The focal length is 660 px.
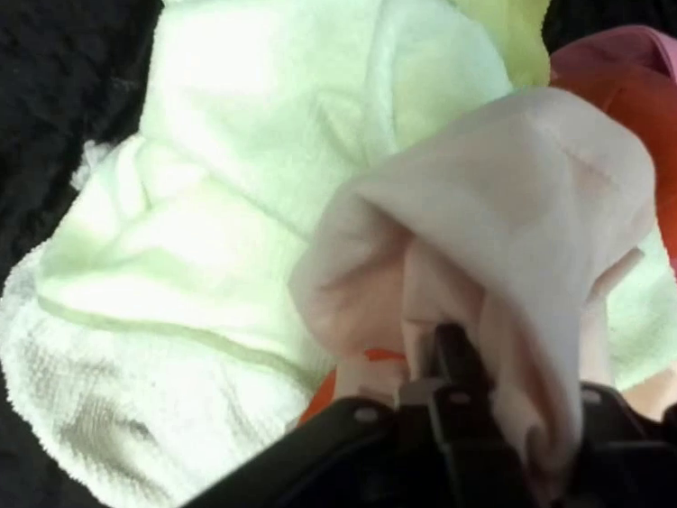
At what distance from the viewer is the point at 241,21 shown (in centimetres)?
21.4

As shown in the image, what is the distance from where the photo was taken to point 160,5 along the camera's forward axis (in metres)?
0.319

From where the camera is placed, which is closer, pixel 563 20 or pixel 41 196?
pixel 563 20

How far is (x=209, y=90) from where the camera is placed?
0.712 feet

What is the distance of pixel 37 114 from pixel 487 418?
0.982 feet

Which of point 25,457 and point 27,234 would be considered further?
point 25,457

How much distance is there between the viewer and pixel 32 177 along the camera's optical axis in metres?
0.349

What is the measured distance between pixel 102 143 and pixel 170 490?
172 millimetres

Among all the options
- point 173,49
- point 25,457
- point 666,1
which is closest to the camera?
point 173,49

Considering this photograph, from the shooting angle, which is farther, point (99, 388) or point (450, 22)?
point (99, 388)

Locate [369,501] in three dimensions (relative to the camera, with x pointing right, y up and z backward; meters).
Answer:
(0.006, -0.044, -0.117)

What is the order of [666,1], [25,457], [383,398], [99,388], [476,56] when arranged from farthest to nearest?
[25,457]
[99,388]
[666,1]
[476,56]
[383,398]

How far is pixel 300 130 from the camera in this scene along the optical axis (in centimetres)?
21.1

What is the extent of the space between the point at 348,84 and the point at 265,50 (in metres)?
0.029

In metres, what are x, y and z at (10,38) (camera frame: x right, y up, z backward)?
(-0.157, 0.103, -0.330)

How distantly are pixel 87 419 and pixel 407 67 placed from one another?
0.245m

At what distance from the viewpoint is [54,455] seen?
12.50 inches

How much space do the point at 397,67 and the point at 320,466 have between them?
131 mm

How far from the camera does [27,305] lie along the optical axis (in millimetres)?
318

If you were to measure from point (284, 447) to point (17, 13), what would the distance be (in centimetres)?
29.8

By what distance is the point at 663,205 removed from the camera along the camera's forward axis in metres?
0.232

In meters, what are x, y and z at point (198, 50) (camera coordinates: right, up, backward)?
(-0.044, 0.065, -0.216)

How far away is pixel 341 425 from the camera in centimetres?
11.4
